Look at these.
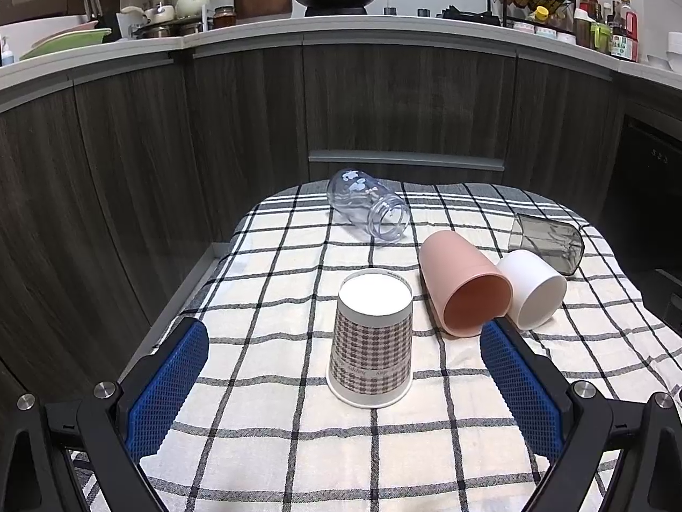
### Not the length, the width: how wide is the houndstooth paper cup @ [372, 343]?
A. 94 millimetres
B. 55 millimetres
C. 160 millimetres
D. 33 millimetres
B

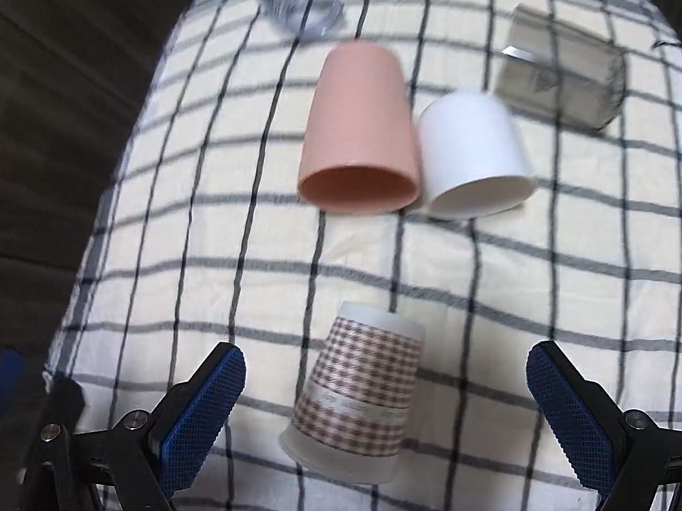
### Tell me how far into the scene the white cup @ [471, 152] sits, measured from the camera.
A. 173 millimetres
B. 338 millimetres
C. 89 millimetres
A

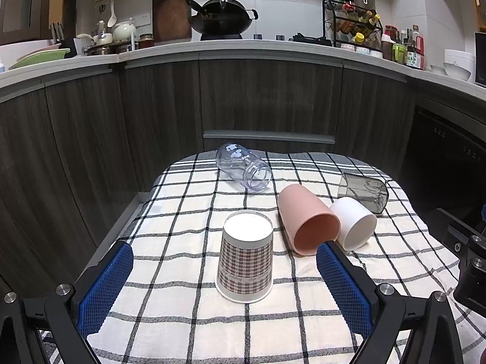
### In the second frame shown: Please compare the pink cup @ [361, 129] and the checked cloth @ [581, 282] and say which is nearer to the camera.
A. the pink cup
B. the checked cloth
A

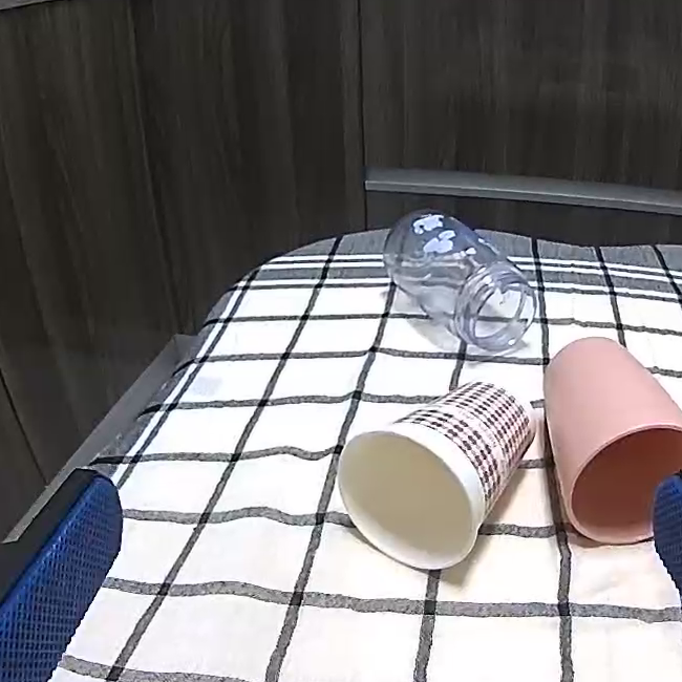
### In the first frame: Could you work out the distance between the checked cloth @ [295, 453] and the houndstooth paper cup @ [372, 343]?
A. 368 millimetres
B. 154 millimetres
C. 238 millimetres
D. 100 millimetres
D

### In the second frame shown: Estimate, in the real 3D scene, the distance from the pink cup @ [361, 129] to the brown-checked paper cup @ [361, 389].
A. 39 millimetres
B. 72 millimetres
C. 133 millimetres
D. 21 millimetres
C

